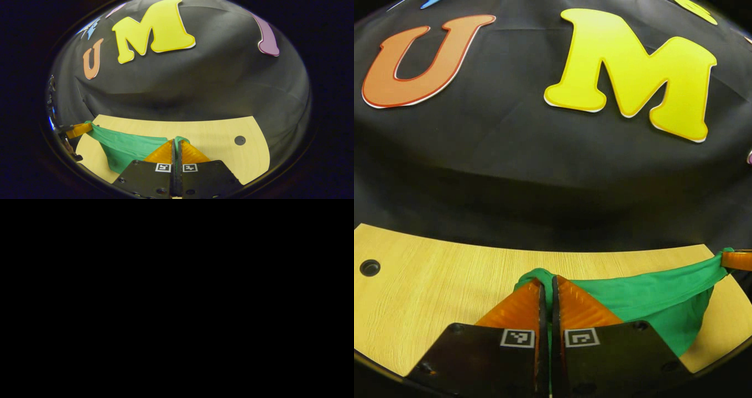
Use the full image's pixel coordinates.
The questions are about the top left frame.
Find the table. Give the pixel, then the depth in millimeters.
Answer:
(221, 149), 263 millimeters

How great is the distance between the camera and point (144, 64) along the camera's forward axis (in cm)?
29.4

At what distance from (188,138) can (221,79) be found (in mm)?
289

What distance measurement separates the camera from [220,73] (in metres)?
0.265

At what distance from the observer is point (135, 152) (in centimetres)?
27.5

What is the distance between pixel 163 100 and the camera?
39.8 cm

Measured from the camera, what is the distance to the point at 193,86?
0.325m

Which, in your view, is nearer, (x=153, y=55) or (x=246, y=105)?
(x=153, y=55)

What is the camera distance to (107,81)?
0.375 m

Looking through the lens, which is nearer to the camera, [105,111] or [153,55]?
[153,55]

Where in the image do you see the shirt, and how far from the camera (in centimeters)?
(124, 146), 29.1 centimeters

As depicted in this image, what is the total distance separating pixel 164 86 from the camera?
34.5 centimetres

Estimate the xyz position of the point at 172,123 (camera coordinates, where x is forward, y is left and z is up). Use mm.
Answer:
(431, 29, -119)

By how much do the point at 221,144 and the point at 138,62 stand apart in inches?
19.49

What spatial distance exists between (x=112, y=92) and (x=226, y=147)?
660 mm

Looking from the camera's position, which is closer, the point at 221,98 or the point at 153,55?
the point at 153,55

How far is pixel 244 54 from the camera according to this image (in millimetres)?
189

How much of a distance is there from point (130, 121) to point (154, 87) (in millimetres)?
294

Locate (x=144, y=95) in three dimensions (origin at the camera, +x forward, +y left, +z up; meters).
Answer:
(0.393, 0.152, 0.035)
